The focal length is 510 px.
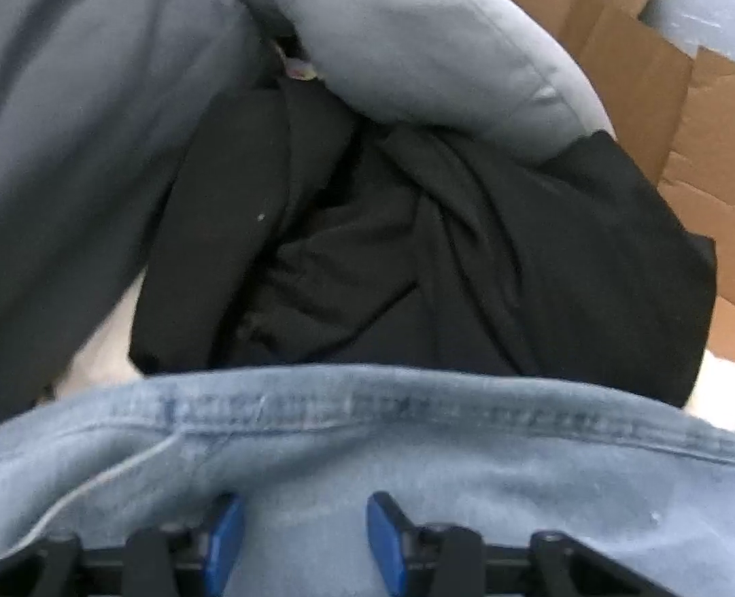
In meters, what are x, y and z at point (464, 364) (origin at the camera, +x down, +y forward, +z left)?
(0.024, 0.183, -0.036)

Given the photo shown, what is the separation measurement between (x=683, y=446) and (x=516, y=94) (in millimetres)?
152

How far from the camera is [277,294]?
0.627 ft

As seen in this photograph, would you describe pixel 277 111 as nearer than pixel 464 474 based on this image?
No

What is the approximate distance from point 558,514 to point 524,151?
15.3 cm

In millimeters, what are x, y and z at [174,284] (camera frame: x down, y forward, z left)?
(-6, 168, 67)

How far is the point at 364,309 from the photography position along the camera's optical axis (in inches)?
7.52

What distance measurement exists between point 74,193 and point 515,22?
0.188m

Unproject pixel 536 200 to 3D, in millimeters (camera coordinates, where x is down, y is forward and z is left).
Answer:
(-42, 198, -70)

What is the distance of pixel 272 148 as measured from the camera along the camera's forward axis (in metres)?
0.190

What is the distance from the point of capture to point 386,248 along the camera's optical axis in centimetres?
20.1

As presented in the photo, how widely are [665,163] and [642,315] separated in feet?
1.133

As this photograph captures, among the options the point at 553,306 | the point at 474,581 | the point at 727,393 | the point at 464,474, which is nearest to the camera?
the point at 474,581

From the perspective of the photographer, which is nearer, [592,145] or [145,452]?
[145,452]

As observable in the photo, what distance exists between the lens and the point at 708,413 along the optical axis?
221mm

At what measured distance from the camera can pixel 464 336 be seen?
186mm

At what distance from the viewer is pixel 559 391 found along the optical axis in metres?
0.147

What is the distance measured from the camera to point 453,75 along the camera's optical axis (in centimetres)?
19.2

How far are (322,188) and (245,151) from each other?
39mm

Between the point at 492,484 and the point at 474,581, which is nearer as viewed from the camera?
the point at 474,581

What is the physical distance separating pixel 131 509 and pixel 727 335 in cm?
43.6

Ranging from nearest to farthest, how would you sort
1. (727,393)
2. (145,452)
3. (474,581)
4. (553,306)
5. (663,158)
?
(474,581) < (145,452) < (553,306) < (727,393) < (663,158)

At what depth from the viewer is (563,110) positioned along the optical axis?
20.0cm
